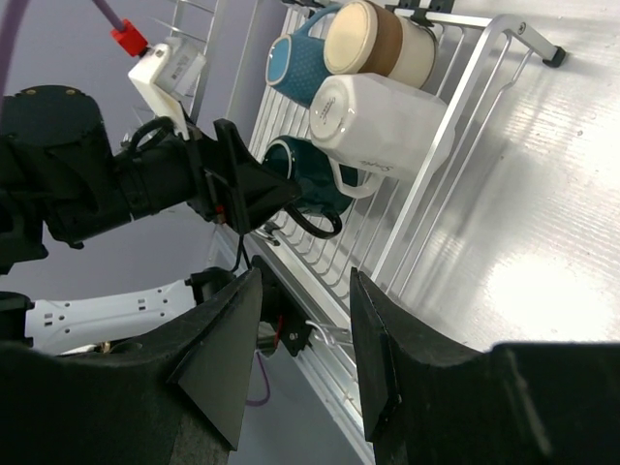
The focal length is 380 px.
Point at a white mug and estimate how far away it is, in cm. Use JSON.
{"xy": [373, 123], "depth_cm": 28.7}
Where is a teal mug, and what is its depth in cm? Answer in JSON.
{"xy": [292, 157], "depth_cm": 40.4}
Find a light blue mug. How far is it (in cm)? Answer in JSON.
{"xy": [295, 72], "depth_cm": 37.7}
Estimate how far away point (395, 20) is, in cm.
32.8
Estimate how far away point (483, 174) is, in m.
0.364
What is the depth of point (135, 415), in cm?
5.5
